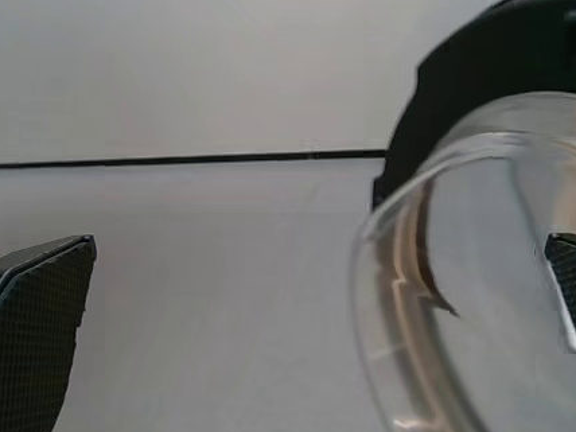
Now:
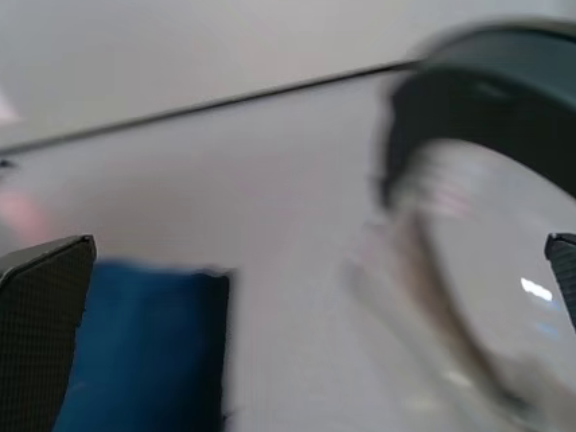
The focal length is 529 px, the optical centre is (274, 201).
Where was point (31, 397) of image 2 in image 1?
on the gripper
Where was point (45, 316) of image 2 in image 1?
on the gripper
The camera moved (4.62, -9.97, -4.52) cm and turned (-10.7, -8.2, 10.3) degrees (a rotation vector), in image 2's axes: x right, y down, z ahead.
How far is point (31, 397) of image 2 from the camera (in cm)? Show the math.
In image 1: it moves with the camera, so can't triangulate
Depth by eye ~ 8.2 cm
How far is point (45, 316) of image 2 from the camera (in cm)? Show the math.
In image 1: it moves with the camera, so can't triangulate
Depth by eye ~ 8.7 cm
